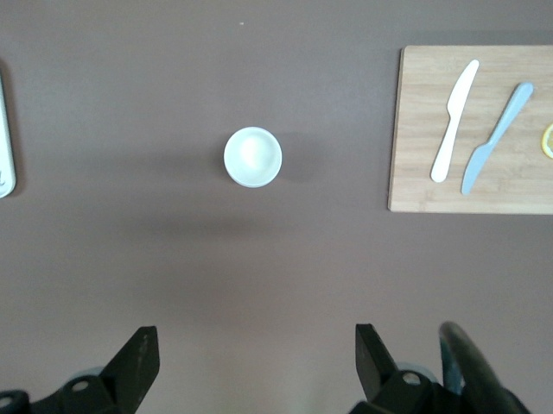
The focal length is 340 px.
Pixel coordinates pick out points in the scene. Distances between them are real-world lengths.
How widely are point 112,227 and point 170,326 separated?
0.655 feet

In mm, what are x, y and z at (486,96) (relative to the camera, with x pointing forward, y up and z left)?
(471, 160, -295)

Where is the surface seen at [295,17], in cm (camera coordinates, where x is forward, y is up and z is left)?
(46.6, 26.8, -2.3)

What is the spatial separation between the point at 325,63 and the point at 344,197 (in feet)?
0.66

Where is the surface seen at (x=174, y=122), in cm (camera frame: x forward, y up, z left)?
(50.5, 13.1, 15.7)

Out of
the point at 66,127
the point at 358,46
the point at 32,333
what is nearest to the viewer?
the point at 358,46

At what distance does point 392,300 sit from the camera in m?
0.56

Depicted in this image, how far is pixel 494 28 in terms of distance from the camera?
46.0 cm

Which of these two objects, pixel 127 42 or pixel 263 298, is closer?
pixel 127 42

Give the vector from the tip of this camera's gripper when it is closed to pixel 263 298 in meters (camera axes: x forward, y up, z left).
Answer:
(0.405, -0.094, 0.014)

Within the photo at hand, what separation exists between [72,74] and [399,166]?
0.51 metres

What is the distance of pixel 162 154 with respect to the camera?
517 mm

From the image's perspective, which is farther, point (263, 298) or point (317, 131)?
point (263, 298)

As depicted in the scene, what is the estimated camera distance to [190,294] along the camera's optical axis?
571 millimetres

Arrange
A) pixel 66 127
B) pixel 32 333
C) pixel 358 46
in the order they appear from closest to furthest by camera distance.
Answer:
pixel 358 46 < pixel 66 127 < pixel 32 333

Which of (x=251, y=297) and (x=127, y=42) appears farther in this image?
(x=251, y=297)

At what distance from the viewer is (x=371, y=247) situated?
0.54 m

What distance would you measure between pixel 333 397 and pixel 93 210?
0.53m

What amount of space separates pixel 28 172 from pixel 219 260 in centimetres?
33.6

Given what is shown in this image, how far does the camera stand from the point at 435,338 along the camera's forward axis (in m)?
0.58

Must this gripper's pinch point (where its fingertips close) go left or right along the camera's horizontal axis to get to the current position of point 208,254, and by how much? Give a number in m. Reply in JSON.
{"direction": "left", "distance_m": 0.104}

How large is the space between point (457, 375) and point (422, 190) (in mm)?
442

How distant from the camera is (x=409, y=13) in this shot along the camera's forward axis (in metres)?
0.46

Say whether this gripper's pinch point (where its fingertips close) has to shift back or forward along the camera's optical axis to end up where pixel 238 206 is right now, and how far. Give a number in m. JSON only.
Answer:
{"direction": "forward", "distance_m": 0.369}

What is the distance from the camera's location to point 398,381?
103 mm

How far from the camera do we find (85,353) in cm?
60.5

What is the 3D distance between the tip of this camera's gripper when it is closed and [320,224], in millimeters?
381
